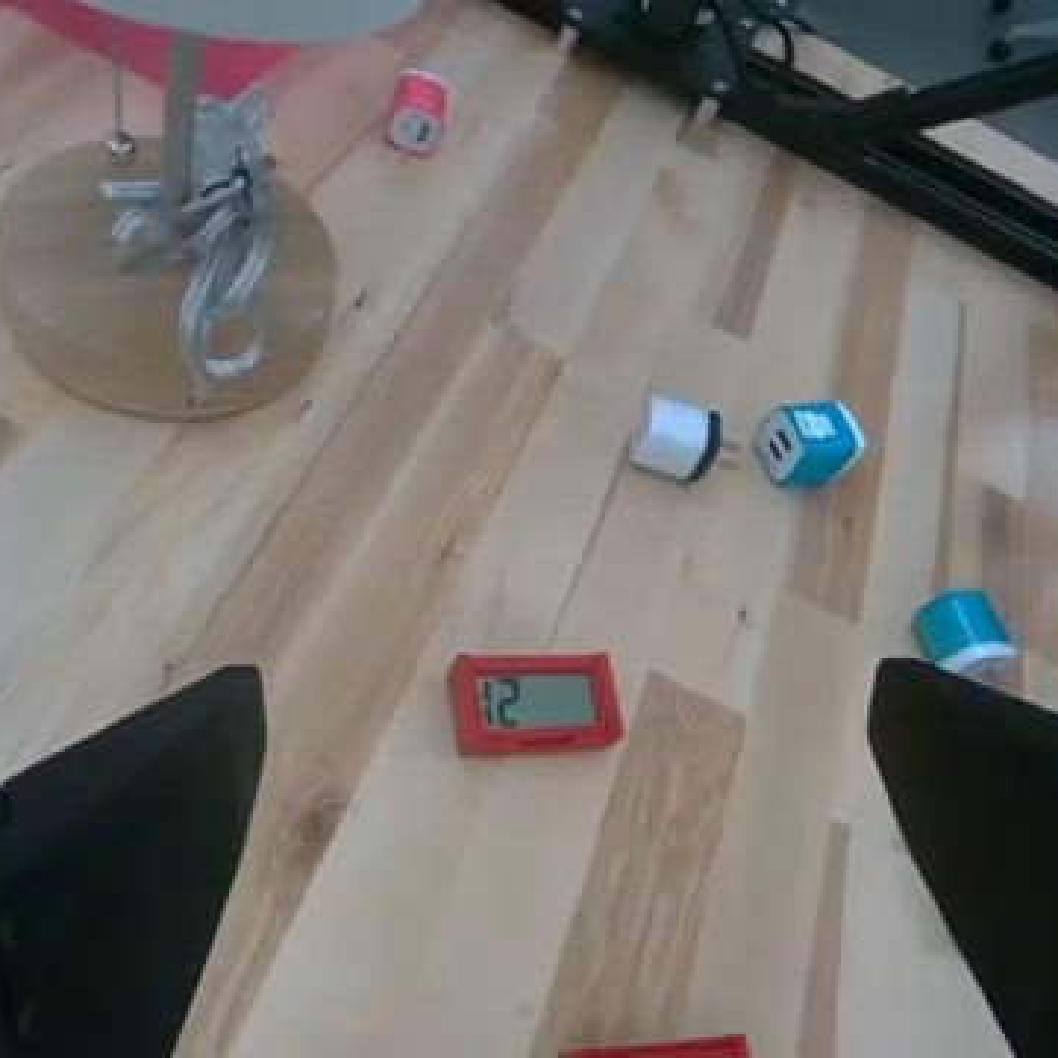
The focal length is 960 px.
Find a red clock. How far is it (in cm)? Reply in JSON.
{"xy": [530, 703], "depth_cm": 36.4}
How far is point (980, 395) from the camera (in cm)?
58.3
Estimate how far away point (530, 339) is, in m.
0.491
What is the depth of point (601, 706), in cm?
36.9
